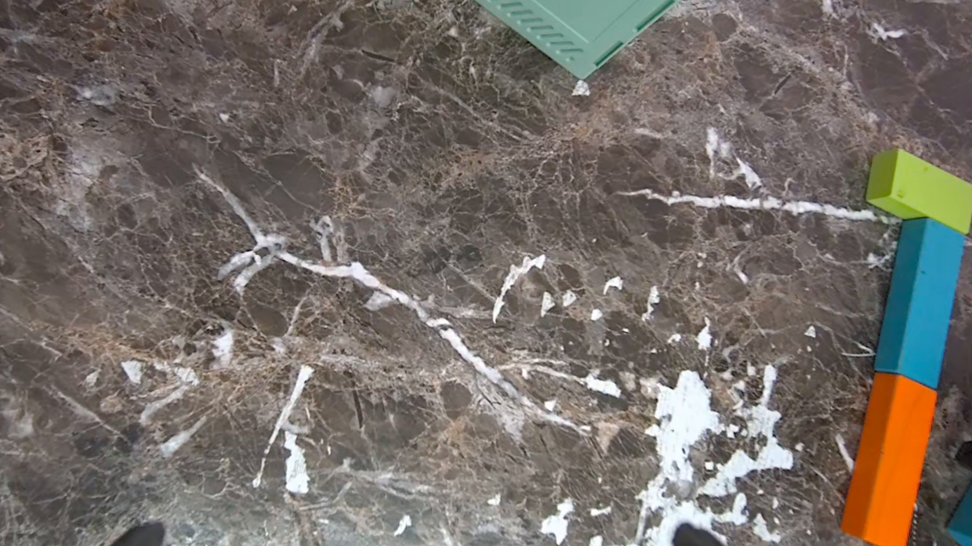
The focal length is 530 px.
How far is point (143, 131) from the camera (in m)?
0.24
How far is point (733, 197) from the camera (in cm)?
30.4
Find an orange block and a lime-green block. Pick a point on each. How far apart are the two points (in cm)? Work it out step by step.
Orange block: pixel (900, 412), depth: about 29.6 cm
Lime-green block: pixel (911, 187), depth: about 31.0 cm
Gap across the image: about 12.2 cm
Depth gap = 31.0 - 29.6 = 1.4 cm
Distance = sqrt(gap across the image^2 + depth gap^2) = sqrt(12.2^2 + 1.4^2) = 12.3 cm
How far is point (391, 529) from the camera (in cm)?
25.2
